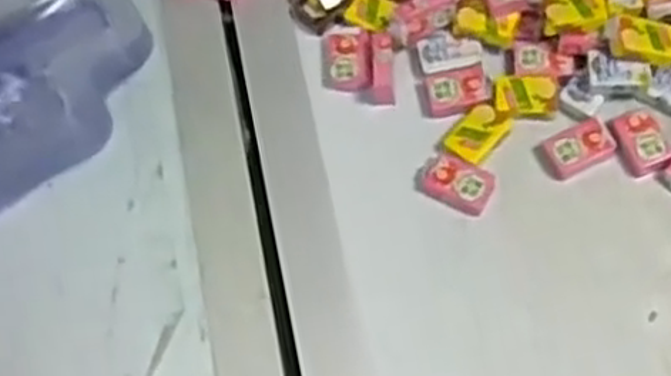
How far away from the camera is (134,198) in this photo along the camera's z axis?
1.363 ft

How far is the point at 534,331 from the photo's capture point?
14.30 inches

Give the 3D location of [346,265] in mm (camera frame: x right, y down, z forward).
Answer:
(5, 30, 385)

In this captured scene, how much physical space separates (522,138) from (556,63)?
0.036 meters

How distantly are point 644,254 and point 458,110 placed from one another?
0.095m

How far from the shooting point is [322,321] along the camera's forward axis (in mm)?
376

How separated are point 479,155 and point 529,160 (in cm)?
2.1

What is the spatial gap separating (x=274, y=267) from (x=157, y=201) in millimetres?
59

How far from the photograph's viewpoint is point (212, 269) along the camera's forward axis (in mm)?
396

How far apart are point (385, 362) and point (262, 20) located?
164 mm

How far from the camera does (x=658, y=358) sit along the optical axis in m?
0.352

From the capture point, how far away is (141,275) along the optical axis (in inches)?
15.72

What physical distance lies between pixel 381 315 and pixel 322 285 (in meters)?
0.026

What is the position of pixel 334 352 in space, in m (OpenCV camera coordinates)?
(0.000, 0.062, 0.370)

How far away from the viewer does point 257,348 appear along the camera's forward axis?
14.87 inches

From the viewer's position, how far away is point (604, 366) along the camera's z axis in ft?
1.156

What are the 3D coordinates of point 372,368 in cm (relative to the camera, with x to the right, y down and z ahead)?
(1.4, 6.8, 36.5)

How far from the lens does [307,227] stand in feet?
1.296
